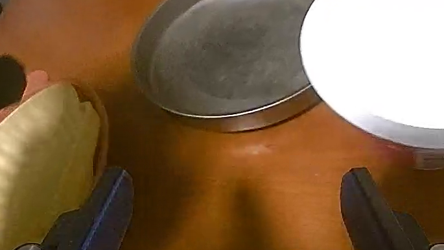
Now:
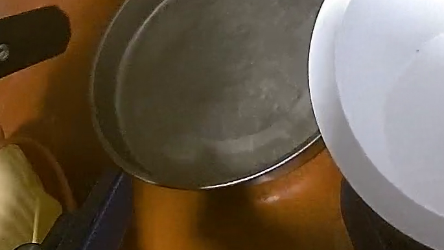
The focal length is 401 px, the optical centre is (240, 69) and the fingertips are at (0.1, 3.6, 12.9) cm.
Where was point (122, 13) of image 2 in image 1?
[163, 7]
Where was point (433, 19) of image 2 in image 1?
[391, 20]
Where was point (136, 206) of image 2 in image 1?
[162, 141]
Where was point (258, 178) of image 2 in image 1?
[252, 116]
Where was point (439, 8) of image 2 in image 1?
[397, 13]
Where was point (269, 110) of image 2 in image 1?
[271, 82]
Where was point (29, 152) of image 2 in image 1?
[76, 87]
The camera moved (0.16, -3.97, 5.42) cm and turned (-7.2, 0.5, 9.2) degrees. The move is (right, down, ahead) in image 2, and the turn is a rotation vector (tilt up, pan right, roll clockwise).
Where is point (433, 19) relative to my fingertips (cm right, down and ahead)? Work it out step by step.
In image 1: (391, 20)
Lens distortion: significant, but it mostly cancels in the depth
Corrected for the turn = (391, 20) rotated by (7.2, -0.5, -9.2) degrees = (377, -56)
Shift in y = -56 - 19 = -75 px
Pixels from centre = -56 - 69 = -125 px
Depth = (focal length · move down - pixels from centre · move ahead) / shift = (401 · (-3.97) - (-125) · 5.42) / (-75) = (-1591.97 - (-677.5)) / (-75) = -914.47 / (-75) = 12.2 cm
Right of the camera ≈ 6.4 cm
Down from the camera ≈ -1.7 cm
From the fingertips = (right, down, depth) - fingertips = (6.4, -1.7, 12.2) - (0.1, 3.6, 12.9) = (6.3, -5.3, -0.7) cm
Between the fingers? no
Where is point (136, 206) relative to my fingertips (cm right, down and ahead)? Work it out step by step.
In image 1: (162, 141)
Lens distortion: significant, but it mostly cancels in the depth
Corrected for the turn = (162, 141) rotated by (7.2, -0.5, -9.2) degrees = (168, 102)
Shift in y = 102 - 206 = -104 px
Pixels from centre = 102 - 69 = 33 px
Depth = (focal length · move down - pixels from centre · move ahead) / shift = (401 · (-3.97) - 33 · 5.42) / (-104) = (-1591.97 - 178.86) / (-104) = -1770.83 / (-104) = 17.0 cm
Right of the camera ≈ -4.7 cm
Down from the camera ≈ 6.2 cm
From the fingertips = (right, down, depth) - fingertips = (-4.7, 6.2, 17.0) - (0.1, 3.6, 12.9) = (-4.8, 2.6, 4.1) cm
Between the fingers? no
